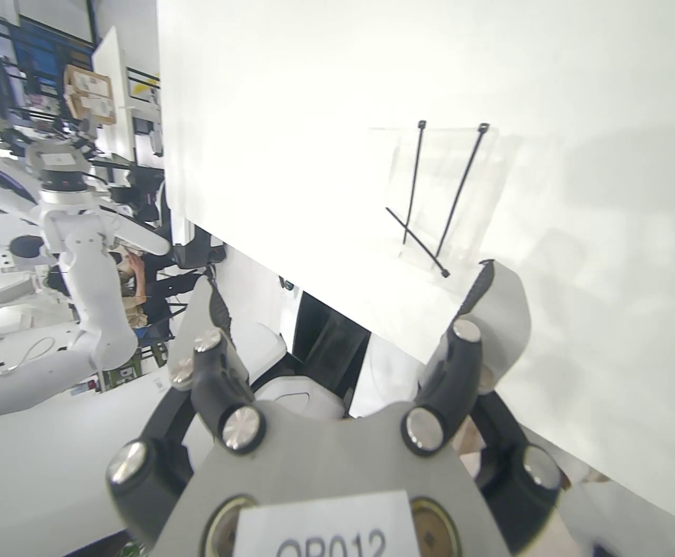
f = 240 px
The photo places the spot at <479, 60> at a depth of 17 cm.
From the viewpoint of this photo, the table at <316, 105> is 28 cm away.
The table at <316, 105> and the spot at <359, 272> sit about 21 cm from each other.
The spot at <143, 280> is at a depth of 159 cm.
The camera sees the spot at <145, 389> at a depth of 40 cm.
The camera's distance to the spot at <273, 478> comes out to 5 cm.
By my estimate, the spot at <359, 272> is 27 cm from the camera.
